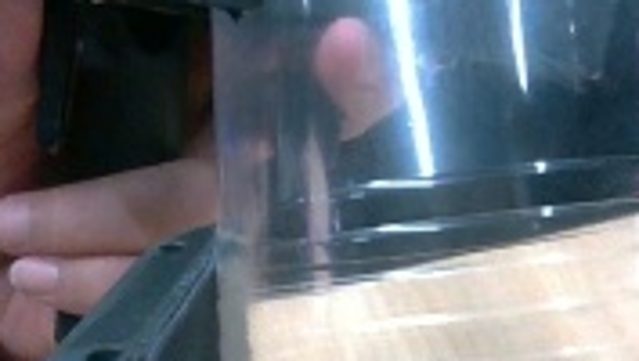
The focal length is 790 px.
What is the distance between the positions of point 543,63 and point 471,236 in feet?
0.064

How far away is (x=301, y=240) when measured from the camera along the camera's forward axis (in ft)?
0.282

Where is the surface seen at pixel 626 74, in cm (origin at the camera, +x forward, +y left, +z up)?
(8.1, -3.2, 1.1)

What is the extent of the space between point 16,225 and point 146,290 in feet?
0.323

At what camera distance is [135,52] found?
0.164m

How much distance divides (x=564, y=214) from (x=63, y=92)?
0.289 feet

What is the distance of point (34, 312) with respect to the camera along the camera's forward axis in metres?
0.193

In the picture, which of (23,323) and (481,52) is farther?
(23,323)

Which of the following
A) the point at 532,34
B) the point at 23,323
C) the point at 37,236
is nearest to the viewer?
the point at 532,34

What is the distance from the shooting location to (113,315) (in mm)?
78

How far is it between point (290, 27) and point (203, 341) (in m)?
0.034

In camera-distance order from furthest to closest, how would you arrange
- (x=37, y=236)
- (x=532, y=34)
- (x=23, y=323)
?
1. (x=23, y=323)
2. (x=37, y=236)
3. (x=532, y=34)

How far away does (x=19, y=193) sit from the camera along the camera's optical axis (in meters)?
0.177

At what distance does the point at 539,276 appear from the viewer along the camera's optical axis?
82mm

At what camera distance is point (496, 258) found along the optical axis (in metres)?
0.083

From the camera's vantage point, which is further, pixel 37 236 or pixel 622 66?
pixel 37 236

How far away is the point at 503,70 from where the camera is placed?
0.270ft

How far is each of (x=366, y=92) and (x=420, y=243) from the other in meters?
0.017

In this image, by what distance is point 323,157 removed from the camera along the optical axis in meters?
0.085

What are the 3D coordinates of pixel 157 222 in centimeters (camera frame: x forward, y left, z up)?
(16.6, 3.3, -0.9)

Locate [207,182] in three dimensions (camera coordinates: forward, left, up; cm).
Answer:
(16.7, 2.3, -0.1)

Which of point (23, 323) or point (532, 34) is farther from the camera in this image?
point (23, 323)
